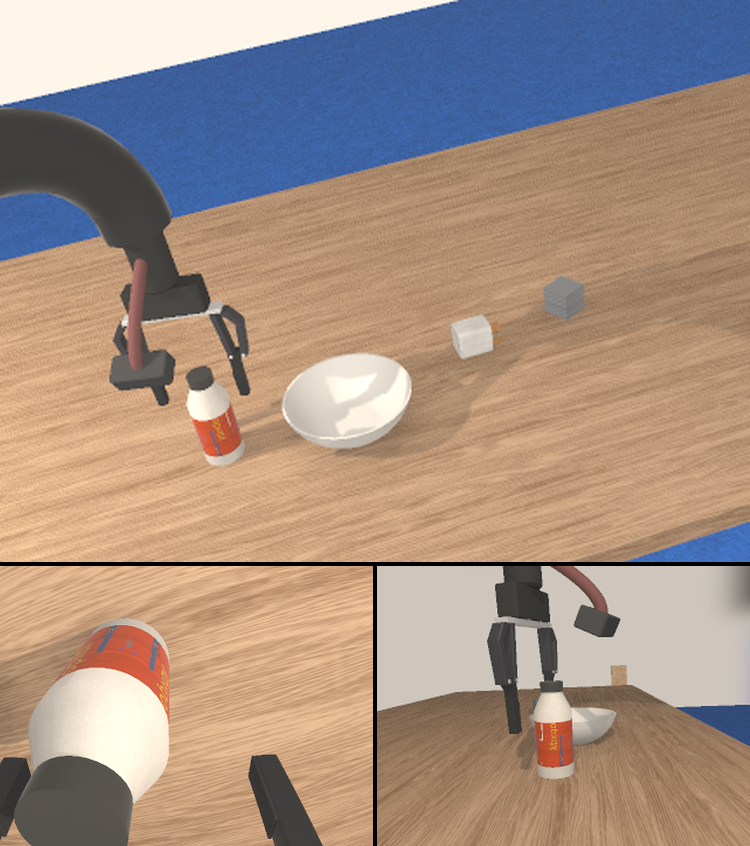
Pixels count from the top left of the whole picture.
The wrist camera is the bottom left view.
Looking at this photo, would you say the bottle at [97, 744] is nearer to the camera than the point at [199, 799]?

yes

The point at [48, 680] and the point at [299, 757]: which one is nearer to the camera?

the point at [48, 680]

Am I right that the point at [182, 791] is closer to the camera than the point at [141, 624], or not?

no

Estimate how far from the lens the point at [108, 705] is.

0.093 m

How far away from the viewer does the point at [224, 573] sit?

0.162 m

